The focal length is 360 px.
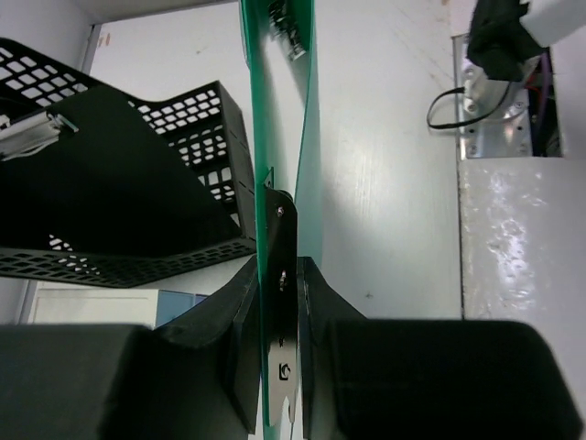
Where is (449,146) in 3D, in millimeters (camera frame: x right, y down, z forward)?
(220, -113, 510)

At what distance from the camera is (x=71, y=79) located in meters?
0.462

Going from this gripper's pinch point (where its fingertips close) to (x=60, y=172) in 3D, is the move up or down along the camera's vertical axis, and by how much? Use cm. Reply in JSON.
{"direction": "up", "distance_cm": 7.0}

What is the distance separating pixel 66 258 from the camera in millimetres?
388

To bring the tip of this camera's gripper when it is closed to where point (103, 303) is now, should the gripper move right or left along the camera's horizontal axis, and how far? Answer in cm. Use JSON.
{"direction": "left", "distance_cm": 21.1}

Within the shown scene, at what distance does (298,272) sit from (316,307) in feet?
0.107

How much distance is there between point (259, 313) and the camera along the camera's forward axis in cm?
11.2

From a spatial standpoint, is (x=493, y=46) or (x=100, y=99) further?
(x=493, y=46)

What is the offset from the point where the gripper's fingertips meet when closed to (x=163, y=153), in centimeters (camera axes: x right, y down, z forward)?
(-13.3, -9.1, 22.6)

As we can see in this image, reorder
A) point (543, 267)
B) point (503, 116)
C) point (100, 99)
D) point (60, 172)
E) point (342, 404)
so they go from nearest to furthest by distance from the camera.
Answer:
point (342, 404), point (100, 99), point (60, 172), point (543, 267), point (503, 116)

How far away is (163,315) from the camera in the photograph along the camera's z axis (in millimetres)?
392

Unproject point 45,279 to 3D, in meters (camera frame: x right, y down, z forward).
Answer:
(-0.295, 0.064, 0.417)

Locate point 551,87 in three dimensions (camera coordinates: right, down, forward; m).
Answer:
(0.358, -0.191, 0.494)

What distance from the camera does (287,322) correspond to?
12.0 cm

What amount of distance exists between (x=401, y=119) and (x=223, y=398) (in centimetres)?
54.0

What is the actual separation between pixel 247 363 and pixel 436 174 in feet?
1.565

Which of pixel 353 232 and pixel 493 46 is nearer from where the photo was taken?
pixel 493 46

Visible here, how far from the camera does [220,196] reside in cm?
56.6

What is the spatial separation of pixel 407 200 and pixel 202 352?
0.489 metres

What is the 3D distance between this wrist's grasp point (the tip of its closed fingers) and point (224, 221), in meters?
0.365

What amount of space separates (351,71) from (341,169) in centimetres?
17.4

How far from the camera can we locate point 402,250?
0.488 meters

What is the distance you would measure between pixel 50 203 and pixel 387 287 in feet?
1.388

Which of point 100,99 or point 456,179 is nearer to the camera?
point 100,99

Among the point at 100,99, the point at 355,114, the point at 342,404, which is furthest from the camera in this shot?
the point at 355,114

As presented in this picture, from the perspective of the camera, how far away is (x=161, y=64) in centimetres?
68.9

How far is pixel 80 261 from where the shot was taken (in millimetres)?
404
